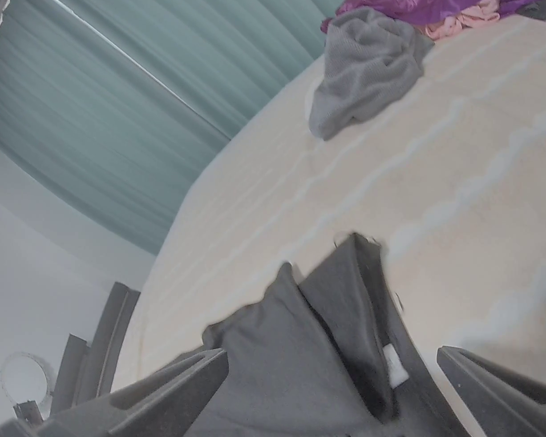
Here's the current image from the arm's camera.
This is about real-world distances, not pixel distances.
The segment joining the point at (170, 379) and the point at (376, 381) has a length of 0.10 m.
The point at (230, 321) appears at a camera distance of 0.23 m.
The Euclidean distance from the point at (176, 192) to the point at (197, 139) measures 0.56 m.
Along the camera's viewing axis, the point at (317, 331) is 0.14 m out.
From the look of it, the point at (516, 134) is 0.10 m from the camera.
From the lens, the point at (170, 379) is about 0.06 m away.
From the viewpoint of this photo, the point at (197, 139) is 1.70 m away.
